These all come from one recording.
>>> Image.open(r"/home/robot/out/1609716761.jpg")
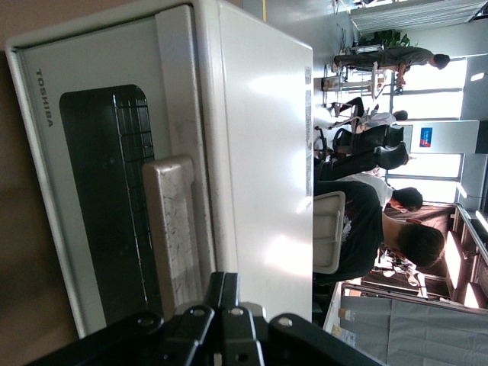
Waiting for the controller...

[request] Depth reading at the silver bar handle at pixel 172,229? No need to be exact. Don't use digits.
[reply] Fifteen centimetres.
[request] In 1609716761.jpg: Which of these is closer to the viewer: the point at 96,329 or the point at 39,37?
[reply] The point at 39,37.
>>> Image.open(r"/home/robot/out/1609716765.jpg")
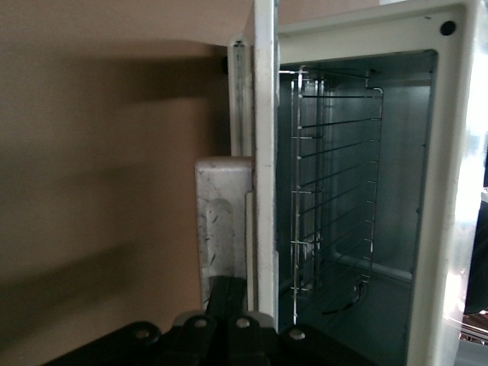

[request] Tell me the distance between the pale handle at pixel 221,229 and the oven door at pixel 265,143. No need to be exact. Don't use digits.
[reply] Five centimetres.
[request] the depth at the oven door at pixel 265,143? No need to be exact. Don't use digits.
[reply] Twelve centimetres.
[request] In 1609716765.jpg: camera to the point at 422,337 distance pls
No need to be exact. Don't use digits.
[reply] Twenty-two centimetres.
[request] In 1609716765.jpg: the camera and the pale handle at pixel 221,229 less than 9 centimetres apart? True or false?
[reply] False.
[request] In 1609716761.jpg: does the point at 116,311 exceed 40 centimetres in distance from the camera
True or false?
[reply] False.
